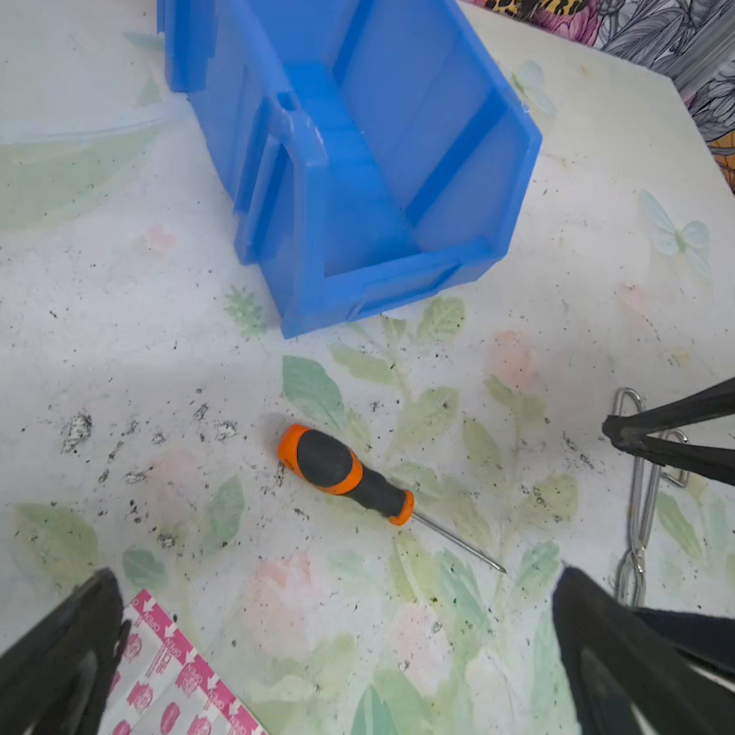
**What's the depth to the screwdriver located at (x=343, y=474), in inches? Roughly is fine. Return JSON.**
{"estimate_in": 9}

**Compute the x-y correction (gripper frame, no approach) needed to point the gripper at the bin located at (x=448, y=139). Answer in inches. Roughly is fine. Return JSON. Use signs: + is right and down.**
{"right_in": 3, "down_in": -3}

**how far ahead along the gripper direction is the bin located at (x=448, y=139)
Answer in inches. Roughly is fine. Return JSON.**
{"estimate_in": 10}

